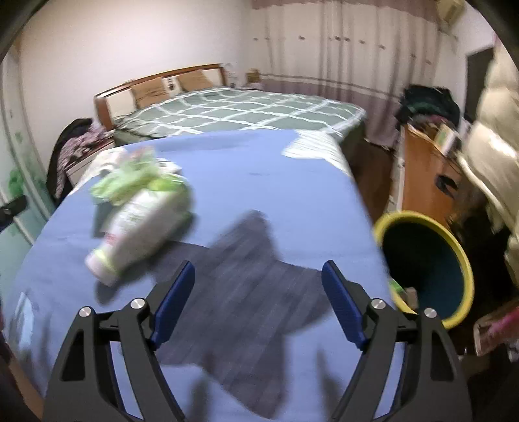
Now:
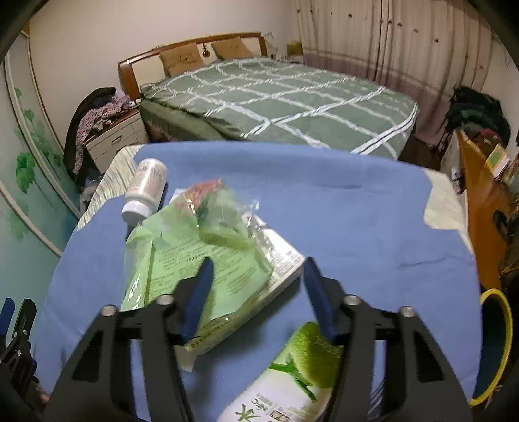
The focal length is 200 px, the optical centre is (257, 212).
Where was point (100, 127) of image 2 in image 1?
[79, 155]
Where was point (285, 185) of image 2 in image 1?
[189, 152]
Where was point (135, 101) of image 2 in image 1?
[109, 132]
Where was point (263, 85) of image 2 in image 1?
[218, 111]
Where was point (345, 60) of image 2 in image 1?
[299, 81]
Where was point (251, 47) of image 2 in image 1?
[211, 78]
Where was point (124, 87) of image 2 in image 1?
[100, 118]
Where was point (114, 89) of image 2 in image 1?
[90, 120]
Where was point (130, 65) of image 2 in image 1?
[104, 98]
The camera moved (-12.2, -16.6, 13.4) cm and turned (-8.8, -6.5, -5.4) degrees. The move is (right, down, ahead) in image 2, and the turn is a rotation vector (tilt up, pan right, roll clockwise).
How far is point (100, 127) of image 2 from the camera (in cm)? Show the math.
Same point in image 1: (79, 155)
Lens distortion: too large to triangulate
Depth ≈ 119.4 cm
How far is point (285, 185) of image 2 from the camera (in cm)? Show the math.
Same point in image 1: (189, 152)
Lens distortion: too large to triangulate
Depth ≈ 25.3 cm
